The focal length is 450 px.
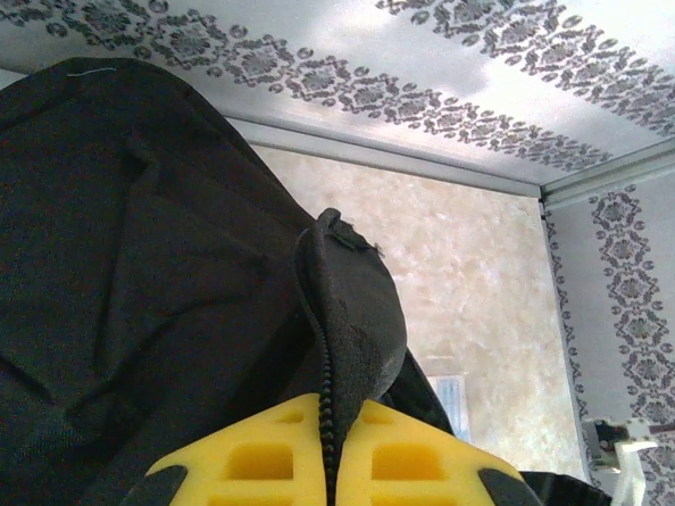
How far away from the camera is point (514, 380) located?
589 mm

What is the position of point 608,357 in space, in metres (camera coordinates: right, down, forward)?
(0.422, 0.163, 0.697)

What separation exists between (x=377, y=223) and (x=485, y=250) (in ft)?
0.61

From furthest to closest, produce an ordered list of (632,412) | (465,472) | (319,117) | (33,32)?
(632,412)
(319,117)
(33,32)
(465,472)

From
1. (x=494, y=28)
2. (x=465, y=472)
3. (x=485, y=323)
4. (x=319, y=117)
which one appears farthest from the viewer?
(x=485, y=323)

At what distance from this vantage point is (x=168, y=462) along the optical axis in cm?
6.5

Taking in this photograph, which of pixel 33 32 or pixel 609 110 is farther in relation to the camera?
pixel 609 110

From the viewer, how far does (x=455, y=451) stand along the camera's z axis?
69 mm

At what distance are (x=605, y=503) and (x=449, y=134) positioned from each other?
405 millimetres

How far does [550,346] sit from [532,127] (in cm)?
31.3

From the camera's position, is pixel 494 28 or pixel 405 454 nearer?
pixel 405 454

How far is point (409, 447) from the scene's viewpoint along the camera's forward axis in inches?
2.83

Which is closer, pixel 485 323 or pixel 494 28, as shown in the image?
pixel 494 28

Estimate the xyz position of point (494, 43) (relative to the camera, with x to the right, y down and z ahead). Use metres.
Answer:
(0.137, -0.182, 0.390)

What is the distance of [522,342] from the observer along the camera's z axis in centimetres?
61.6

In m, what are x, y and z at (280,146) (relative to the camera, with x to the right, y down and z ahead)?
(-0.060, -0.112, 0.468)

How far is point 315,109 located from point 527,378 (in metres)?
0.45

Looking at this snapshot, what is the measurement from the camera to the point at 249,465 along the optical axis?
0.236ft

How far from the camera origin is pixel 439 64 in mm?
410

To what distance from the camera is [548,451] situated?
597mm

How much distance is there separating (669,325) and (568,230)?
0.673 feet

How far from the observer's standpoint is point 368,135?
530mm

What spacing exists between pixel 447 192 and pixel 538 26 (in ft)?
0.81
